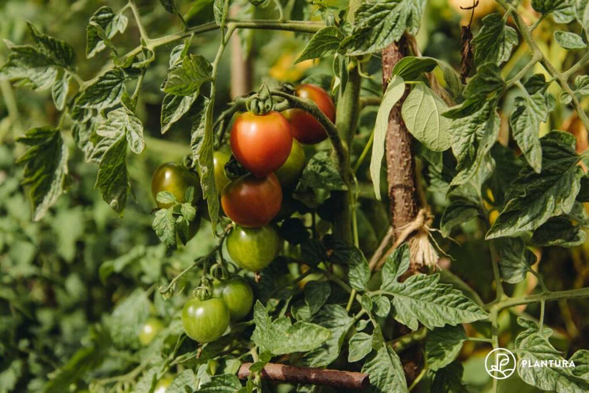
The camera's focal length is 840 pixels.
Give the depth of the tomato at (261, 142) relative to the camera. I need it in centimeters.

65.2 cm

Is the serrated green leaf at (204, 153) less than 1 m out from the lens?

yes

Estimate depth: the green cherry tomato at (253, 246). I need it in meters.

0.699 m

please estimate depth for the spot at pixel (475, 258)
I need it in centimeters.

93.2 cm

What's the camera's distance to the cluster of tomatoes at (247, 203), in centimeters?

67.3 cm

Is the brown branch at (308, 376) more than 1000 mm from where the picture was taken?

no

